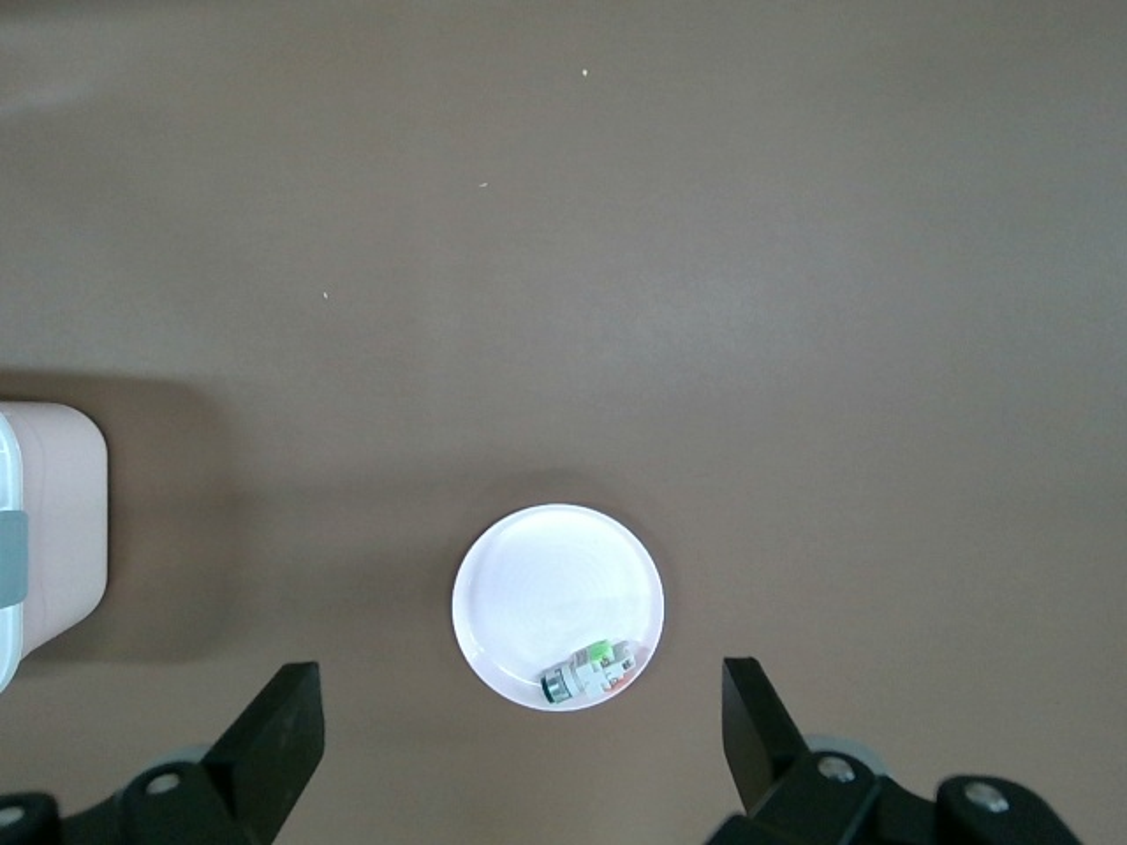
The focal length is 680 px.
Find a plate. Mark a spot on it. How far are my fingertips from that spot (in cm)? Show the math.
Where the fingertips would meet: pixel (522, 673), depth: about 16.4 cm
Plate: pixel (557, 580), depth: about 60.5 cm
Forward = object depth - fingertip depth = 60.5 - 16.4 = 44.1 cm
Right of the fingertips: about 0.2 cm
Down from the fingertips: about 7.8 cm
Straight-line distance = sqrt(forward^2 + right^2 + down^2) = sqrt(44.1^2 + 0.2^2 + 7.8^2) = 44.8 cm
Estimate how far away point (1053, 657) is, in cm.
61.1
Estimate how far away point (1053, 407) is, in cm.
59.6
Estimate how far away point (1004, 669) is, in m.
0.61
